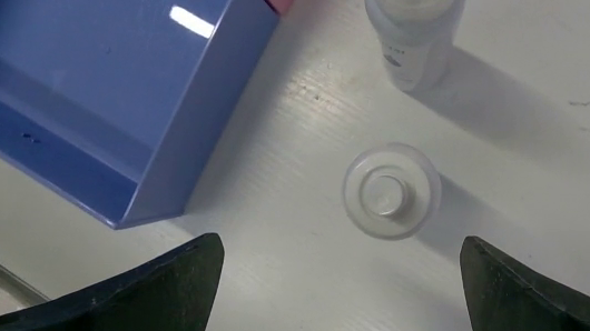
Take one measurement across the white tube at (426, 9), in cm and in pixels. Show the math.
Physical span ≈ 4.0 cm
Edges: (365, 9), (462, 9)
Span in the image = 462 - 365 = 97 px
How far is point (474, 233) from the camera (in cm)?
30.1
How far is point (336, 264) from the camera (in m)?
0.316
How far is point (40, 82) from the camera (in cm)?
33.8
